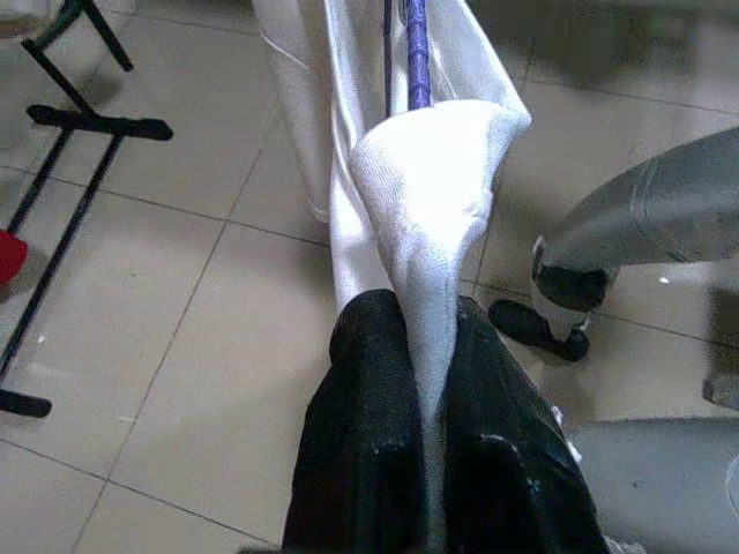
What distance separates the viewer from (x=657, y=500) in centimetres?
27.6

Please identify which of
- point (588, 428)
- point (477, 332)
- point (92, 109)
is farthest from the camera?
point (92, 109)

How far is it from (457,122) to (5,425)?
1154mm

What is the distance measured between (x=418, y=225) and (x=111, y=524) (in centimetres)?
101.4

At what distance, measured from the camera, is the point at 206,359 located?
2.992 feet

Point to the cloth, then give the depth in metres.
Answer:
[430,219], 0.066 metres

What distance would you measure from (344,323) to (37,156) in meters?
1.336

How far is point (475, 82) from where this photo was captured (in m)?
0.133

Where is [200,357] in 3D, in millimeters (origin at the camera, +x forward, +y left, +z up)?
(914, 339, -150)

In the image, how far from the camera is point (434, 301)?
65 mm

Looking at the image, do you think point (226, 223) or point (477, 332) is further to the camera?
point (226, 223)

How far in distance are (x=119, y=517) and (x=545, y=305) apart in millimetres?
822

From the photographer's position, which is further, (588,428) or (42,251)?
(42,251)

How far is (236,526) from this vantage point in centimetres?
82.5

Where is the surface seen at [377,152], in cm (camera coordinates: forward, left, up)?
(7.5, 0.0, 2.0)

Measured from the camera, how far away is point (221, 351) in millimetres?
916

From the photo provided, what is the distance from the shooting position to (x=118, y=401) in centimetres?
90.2

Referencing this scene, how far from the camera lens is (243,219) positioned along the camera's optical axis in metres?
1.010
